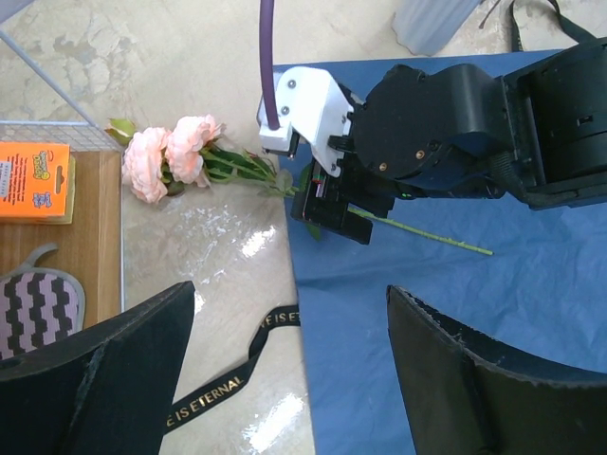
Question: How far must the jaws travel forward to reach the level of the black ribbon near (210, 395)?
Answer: 4.9 centimetres

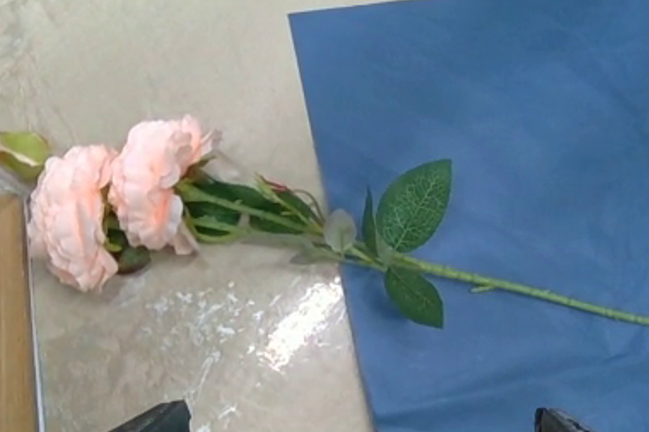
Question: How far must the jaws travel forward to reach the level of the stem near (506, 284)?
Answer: 21.6 centimetres

